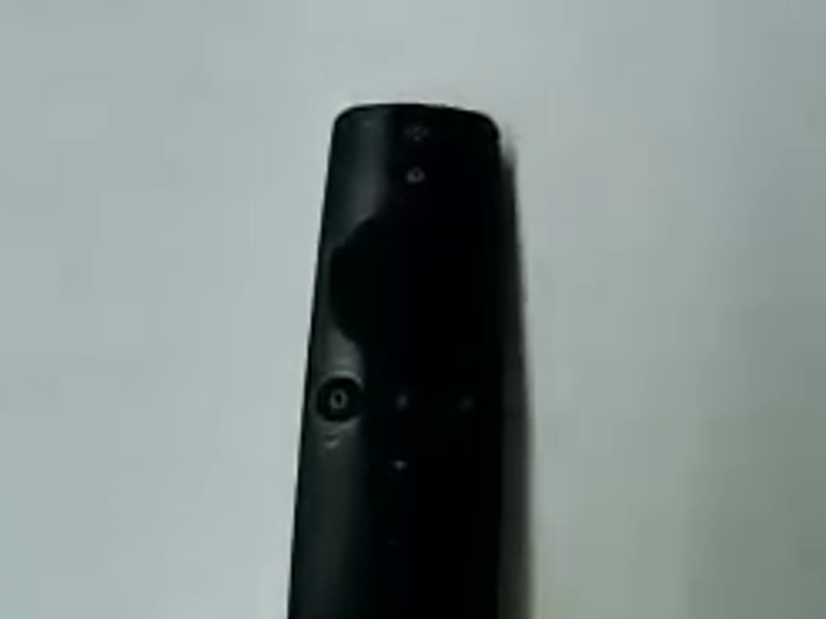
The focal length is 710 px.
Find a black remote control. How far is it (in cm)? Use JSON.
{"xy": [396, 597], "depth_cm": 10.7}
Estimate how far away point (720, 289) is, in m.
0.14
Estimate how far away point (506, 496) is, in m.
0.14
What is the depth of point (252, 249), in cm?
16.3
